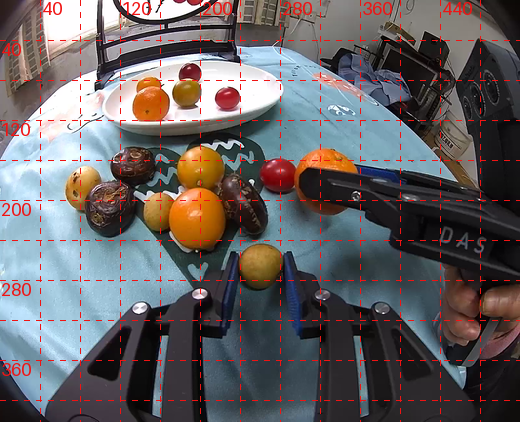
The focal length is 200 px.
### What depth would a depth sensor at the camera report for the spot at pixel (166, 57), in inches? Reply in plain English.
I'd say 16.2 in.

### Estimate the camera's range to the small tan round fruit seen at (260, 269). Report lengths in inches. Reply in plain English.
I'd estimate 4.3 in.

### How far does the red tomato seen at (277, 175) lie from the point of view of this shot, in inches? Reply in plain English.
Close to 6.2 in.

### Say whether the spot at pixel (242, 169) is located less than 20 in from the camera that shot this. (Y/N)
Y

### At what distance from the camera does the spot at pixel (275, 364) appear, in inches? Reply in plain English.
Roughly 3.5 in.

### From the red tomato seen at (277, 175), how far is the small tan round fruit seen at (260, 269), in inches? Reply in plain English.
Looks like 3.1 in.

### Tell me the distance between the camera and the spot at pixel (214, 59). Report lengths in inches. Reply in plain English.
Estimated at 16.3 in.

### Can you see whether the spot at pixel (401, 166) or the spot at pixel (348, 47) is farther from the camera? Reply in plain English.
Looks like the spot at pixel (348, 47).

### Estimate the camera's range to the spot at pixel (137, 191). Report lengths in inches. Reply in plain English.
About 5.9 in.

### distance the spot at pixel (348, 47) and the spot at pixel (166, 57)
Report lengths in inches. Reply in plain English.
I'd say 51.8 in.

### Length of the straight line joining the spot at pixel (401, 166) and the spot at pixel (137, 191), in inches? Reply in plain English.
About 12.5 in apart.

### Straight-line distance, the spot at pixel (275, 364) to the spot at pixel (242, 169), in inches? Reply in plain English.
It comes to 6.2 in.

